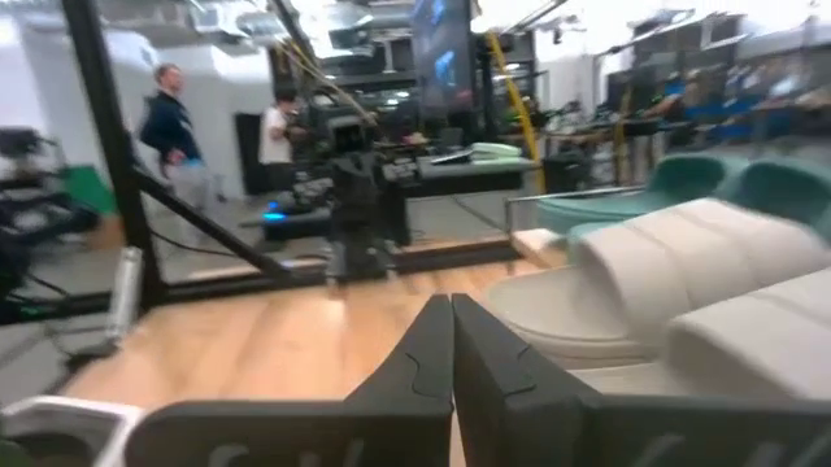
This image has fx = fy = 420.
Question: Gripper needs to go left or right to reach the resting grey slide @ (691, 254)?
Answer: right

Question: What is the distance between the camera and the resting grey slide @ (691, 254)? Measure in meters. Leave out the unit.
Answer: 0.171

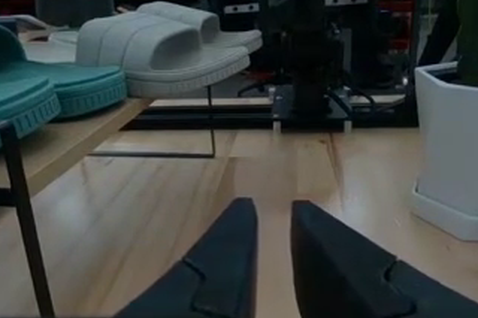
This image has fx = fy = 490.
Question: Gripper needs to go left or right to reach the resting grey slide @ (227, 42)?
Answer: left

Question: What is the distance between the camera and the resting grey slide @ (227, 42)? Measure in meters. Leave out the unit.
Answer: 0.504

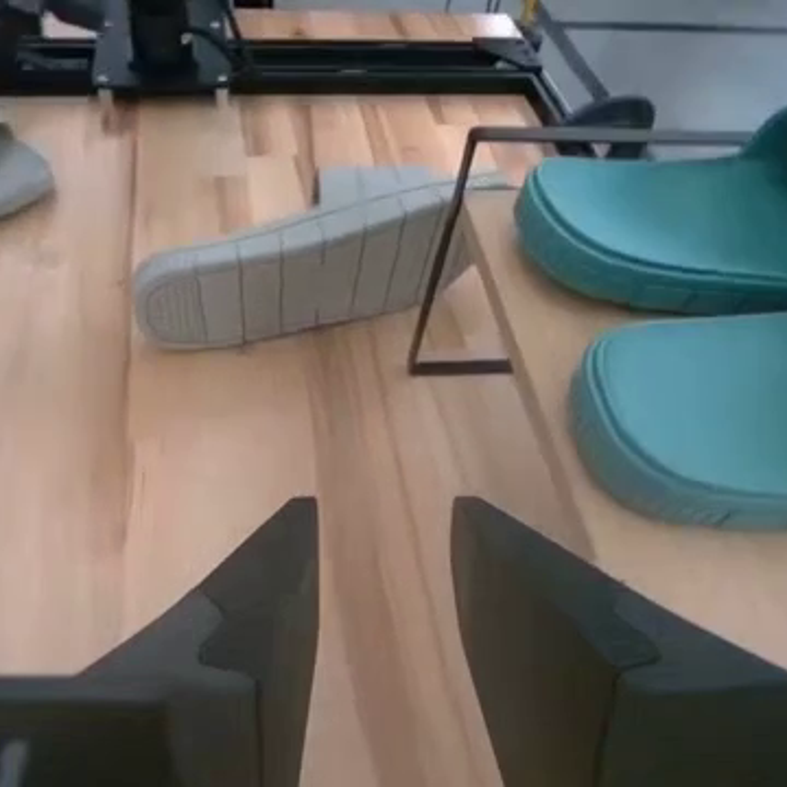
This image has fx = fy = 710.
Question: Gripper needs to go left or right to reach the teal slide @ (757, 230)?
Answer: right

Question: What is the distance between the camera and the teal slide @ (757, 230)? Measure in meters. Leave out the unit.
Answer: 0.324

